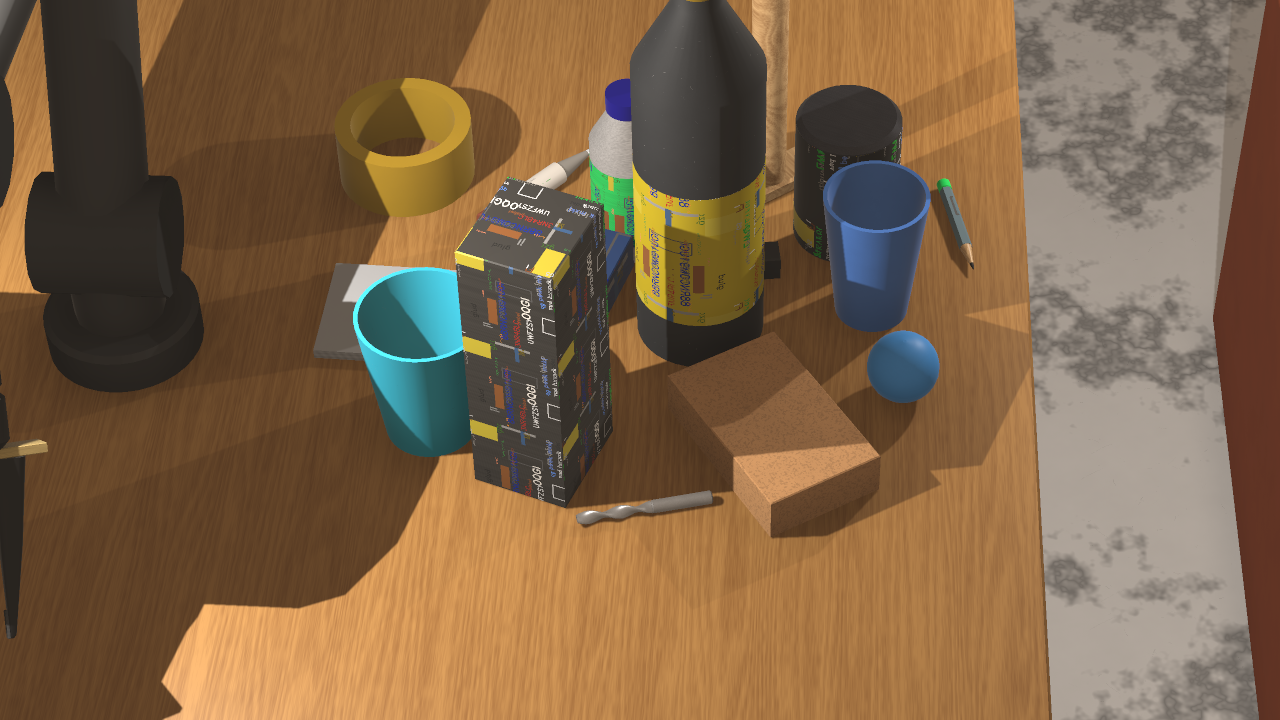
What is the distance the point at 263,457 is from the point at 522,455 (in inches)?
7.28

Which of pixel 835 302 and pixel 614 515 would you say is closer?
pixel 614 515

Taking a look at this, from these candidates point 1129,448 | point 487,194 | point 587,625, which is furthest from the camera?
point 1129,448

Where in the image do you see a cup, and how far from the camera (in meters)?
(874,241), 1.950 meters

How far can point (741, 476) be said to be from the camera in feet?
6.231

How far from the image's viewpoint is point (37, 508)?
75.79 inches

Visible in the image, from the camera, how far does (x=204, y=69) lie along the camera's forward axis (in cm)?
223.9

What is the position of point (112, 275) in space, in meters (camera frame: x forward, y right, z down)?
(1.930, -0.349, -0.056)

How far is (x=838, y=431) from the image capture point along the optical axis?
1913 millimetres

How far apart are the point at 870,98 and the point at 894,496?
0.965 feet

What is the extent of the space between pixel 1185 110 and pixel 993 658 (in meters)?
1.443

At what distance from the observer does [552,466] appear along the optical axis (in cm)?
189.0

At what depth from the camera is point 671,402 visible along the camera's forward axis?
196.6 cm

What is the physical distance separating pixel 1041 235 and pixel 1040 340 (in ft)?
0.503

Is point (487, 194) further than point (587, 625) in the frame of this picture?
Yes

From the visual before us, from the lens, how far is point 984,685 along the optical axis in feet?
5.925

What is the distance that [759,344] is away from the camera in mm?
1971

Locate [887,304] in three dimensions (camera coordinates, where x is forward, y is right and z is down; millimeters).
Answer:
(2003, 170, -38)
